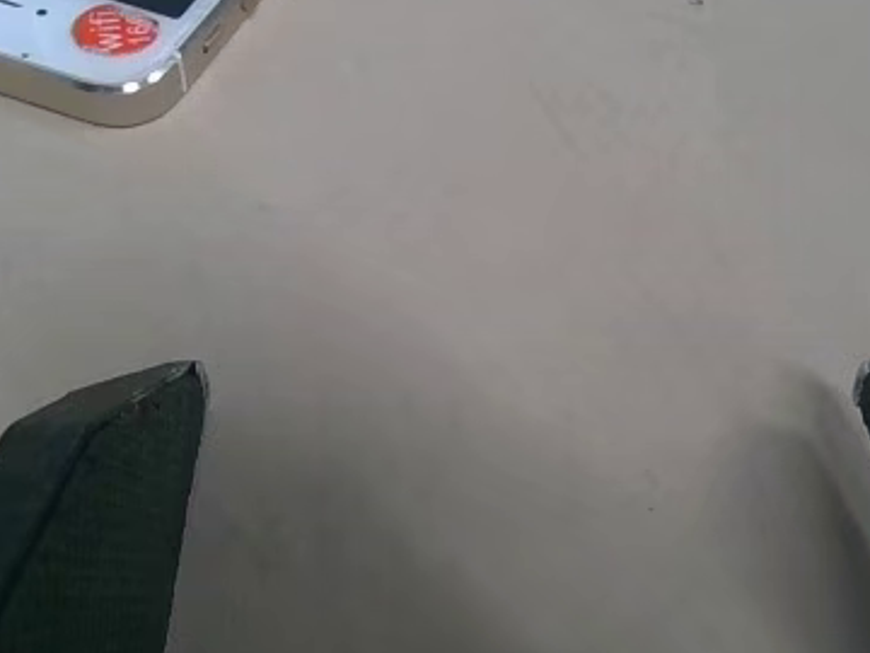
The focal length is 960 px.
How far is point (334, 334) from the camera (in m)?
0.113
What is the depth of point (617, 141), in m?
0.135
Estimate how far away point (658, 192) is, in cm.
13.0
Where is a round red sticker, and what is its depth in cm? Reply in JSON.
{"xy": [112, 30], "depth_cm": 12.6}
